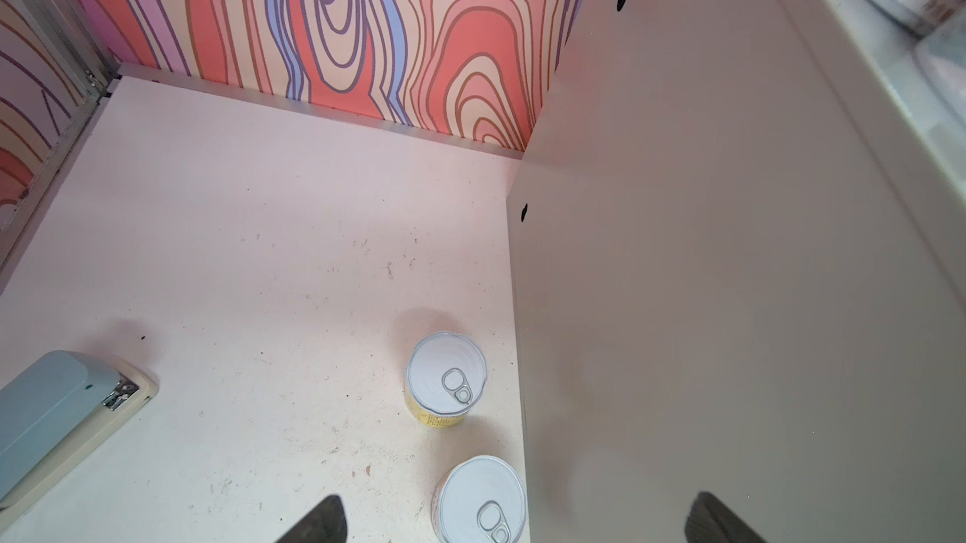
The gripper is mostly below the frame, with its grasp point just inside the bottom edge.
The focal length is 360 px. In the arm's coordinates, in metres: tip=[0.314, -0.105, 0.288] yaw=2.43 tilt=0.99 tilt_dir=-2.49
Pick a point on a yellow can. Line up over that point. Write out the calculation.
Yellow can: at (445, 371)
Spot straight below the gripper: (418, 519)
Gap right in the image ≈ 0.005 m
Gap up in the image ≈ 0.110 m
Image right, in the arm's axes = (cos(yaw), sin(yaw)) = (cos(2.43), sin(2.43)) = (-0.757, 0.653)
Image up, in the arm's axes = (-sin(yaw), cos(yaw)) = (-0.653, -0.757)
Move = gap right * image right + gap up * image up = 0.005 * (-0.757, 0.653) + 0.110 * (-0.653, -0.757) = (-0.076, -0.080) m
Target = tip + move = (0.314, -0.105) + (-0.076, -0.080) = (0.238, -0.185) m
Distance to move = sqrt((-0.076)^2 + (-0.080)^2) = 0.110 m
Lined up already (within 0.02 m)? 0.110 >= 0.02, so no
